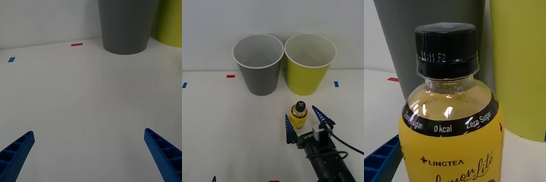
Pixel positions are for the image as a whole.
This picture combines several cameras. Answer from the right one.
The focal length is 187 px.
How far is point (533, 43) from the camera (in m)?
0.231
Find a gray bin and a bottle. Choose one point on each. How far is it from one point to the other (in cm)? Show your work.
Gray bin: pixel (404, 28), depth ≈ 28.1 cm
Bottle: pixel (451, 155), depth ≈ 8.6 cm
Gap across the image ≈ 15.1 cm
Depth gap = 28.1 - 8.6 = 19.5 cm
Total distance = sqrt(gap across the image^2 + depth gap^2) = sqrt(15.1^2 + 19.5^2) = 24.7 cm
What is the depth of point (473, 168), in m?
0.092
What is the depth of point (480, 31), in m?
0.332
